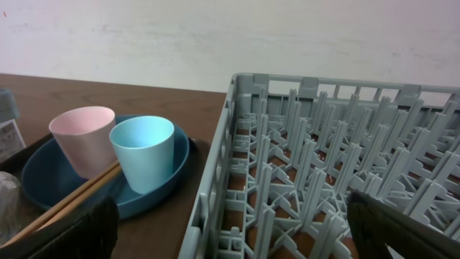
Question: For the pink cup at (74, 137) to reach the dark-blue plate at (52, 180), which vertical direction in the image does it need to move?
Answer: Down.

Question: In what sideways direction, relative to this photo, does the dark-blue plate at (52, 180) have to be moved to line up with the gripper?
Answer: Right.

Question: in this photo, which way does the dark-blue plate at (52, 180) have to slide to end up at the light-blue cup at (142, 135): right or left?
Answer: Right.

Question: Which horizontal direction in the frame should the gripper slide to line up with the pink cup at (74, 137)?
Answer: Left.

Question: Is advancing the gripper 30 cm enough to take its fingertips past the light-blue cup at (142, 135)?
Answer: Yes.

